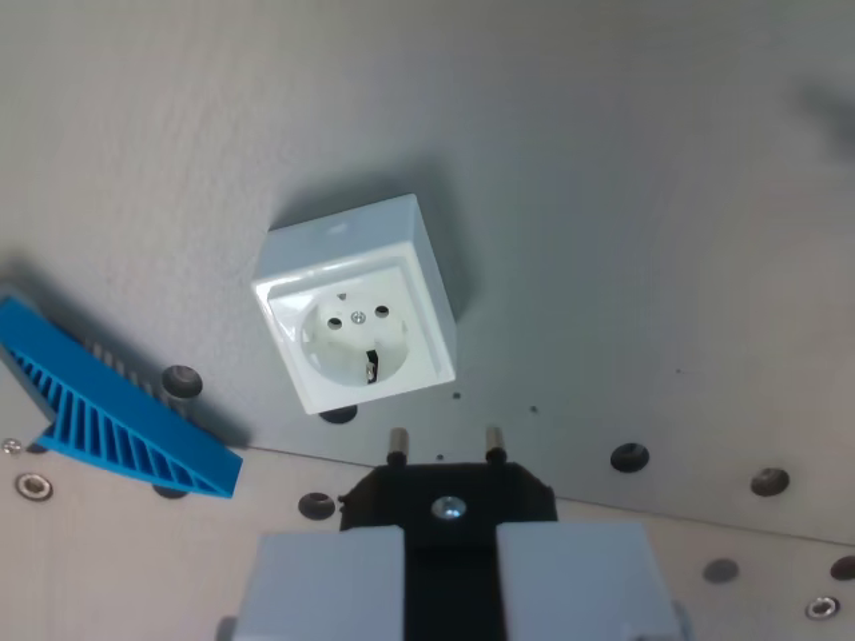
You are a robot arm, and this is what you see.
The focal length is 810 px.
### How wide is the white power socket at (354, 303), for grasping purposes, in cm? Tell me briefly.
Close to 6.8 centimeters.

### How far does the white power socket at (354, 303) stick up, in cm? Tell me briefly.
Its top is 5.1 centimeters up.

